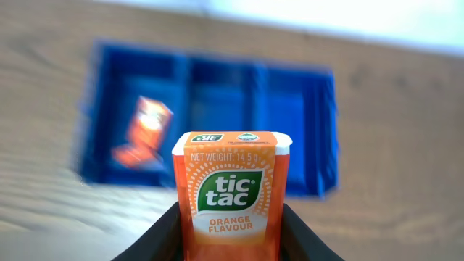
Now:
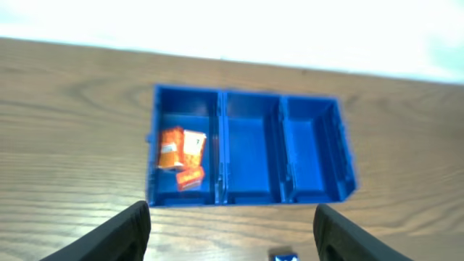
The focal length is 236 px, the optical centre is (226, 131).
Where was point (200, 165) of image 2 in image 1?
[160, 143]
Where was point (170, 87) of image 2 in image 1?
[120, 48]
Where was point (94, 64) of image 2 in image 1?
[49, 14]
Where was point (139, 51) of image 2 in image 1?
[104, 1]
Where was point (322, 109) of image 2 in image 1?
[315, 85]
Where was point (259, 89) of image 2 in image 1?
[245, 55]
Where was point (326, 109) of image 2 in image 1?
[318, 85]
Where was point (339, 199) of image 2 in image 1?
[318, 193]
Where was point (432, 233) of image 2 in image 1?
[428, 240]
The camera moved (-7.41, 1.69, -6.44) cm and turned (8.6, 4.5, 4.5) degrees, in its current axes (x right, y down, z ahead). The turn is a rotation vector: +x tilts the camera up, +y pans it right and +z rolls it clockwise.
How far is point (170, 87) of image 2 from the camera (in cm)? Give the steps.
In image 1: (120, 48)
Lens distortion: small
Without the rotation = (120, 48) rotated by (-8.6, -4.5, -4.5) degrees = (97, 93)
Shift in x = 97 - 170 = -73 px
Pixels from centre = 97 - 226 = -129 px
Depth = (focal length × move right - pixels from centre × move ahead) / shift = (236 × (-7.41) - (-129) × (-6.44)) / (-73) = (-1748.76 - 830.76) / (-73) = -2579.52 / (-73) = 35.3 cm
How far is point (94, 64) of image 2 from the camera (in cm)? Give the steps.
In image 1: (49, 14)
Lens distortion: small
Without the rotation = (49, 14) rotated by (-8.6, -4.5, -4.5) degrees = (22, 64)
Shift in x = 22 - 94 = -72 px
Pixels from centre = 22 - 226 = -204 px
Depth = (focal length × move right - pixels from centre × move ahead) / shift = (236 × (-7.41) - (-204) × (-6.44)) / (-72) = (-1748.76 - 1313.76) / (-72) = -3062.52 / (-72) = 42.5 cm
